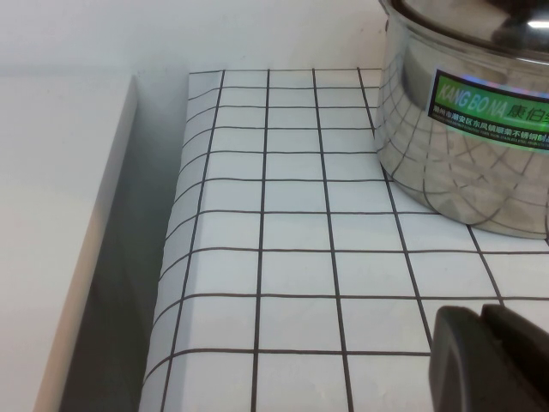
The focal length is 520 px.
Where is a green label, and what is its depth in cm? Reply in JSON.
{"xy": [489, 112], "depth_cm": 30.0}
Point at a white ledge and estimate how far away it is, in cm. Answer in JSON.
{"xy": [59, 223], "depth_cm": 34.5}
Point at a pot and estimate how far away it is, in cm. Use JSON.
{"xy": [471, 129], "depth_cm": 31.2}
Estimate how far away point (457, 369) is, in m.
0.09
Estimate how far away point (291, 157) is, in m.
0.40
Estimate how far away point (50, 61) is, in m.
0.51
